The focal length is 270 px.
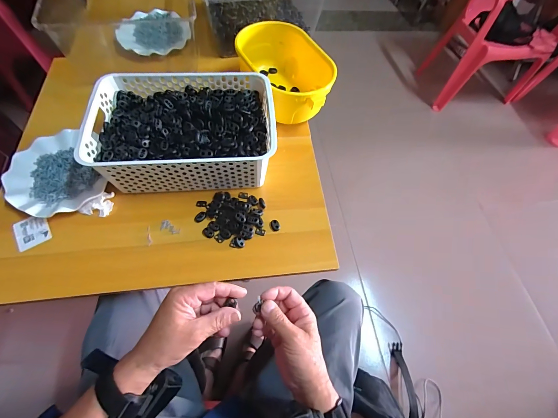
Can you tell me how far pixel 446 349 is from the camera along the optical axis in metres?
1.027

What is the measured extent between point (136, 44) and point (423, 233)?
122.7cm

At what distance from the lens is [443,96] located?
1.340 meters

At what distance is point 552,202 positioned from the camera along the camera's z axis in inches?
52.06

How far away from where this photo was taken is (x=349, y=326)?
479mm

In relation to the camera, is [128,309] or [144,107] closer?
[128,309]

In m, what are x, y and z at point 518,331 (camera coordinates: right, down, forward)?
(0.765, 0.391, 0.877)

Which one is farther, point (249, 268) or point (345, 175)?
point (345, 175)

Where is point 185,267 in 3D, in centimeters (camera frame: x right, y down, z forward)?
(-15.9, 10.0, 46.6)

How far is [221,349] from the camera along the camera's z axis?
80.0 cm

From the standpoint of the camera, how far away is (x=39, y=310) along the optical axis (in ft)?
3.026

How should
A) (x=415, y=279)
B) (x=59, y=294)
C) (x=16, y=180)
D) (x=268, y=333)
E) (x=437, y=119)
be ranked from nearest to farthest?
(x=268, y=333)
(x=59, y=294)
(x=16, y=180)
(x=415, y=279)
(x=437, y=119)

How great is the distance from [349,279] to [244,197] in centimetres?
62.2

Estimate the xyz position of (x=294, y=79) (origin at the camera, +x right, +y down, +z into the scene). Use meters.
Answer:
(0.038, -0.324, 0.685)

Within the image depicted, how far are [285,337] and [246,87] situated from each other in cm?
45.4

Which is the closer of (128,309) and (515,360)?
(128,309)

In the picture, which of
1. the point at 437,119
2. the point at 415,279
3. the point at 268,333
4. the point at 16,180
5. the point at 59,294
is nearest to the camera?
the point at 268,333

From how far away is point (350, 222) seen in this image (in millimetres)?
1354

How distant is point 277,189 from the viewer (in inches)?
21.43

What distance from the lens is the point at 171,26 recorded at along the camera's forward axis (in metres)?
0.741

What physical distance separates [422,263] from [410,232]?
0.146 meters

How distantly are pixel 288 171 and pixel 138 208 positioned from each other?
11.62 inches

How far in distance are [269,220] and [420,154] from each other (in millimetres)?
1073
